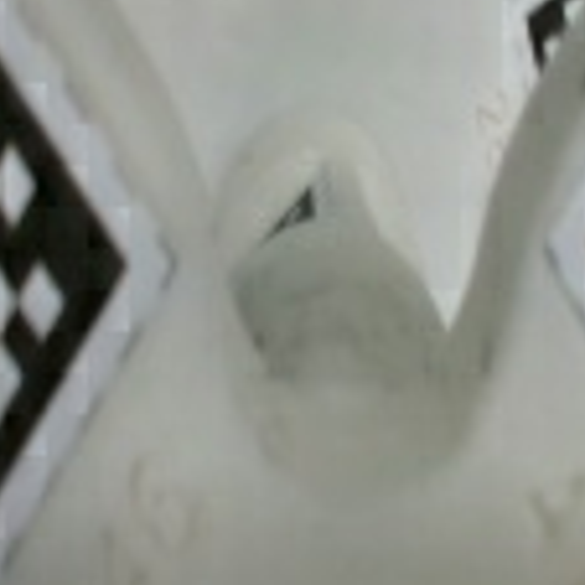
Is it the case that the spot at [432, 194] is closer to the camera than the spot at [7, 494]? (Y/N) N.
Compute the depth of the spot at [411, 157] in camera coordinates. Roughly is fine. Approximately 17 centimetres.
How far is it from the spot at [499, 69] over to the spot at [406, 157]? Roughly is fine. Approximately 2 centimetres.
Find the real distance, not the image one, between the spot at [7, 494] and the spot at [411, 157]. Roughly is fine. Approximately 12 centimetres.
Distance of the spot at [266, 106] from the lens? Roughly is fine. Approximately 17 centimetres.
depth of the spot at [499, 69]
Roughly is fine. Approximately 17 centimetres.
